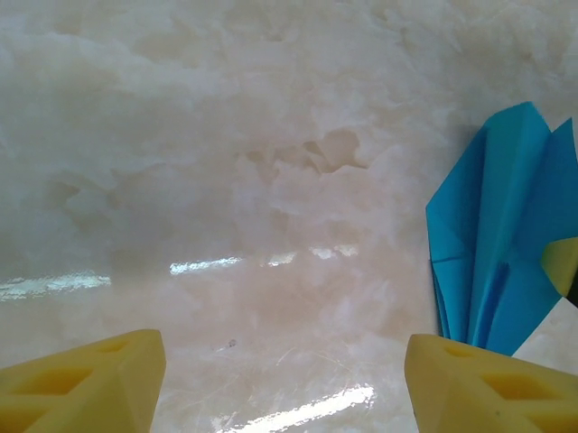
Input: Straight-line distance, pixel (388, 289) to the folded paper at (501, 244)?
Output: roughly 77 millimetres
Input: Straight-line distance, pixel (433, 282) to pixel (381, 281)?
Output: roughly 43 millimetres
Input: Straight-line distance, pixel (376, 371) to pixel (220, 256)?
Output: roughly 118 millimetres
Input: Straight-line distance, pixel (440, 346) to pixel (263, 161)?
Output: roughly 143 millimetres
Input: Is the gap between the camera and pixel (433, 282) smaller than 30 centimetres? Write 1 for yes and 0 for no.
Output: 1
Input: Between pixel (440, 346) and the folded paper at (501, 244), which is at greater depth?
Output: That would be the folded paper at (501, 244).
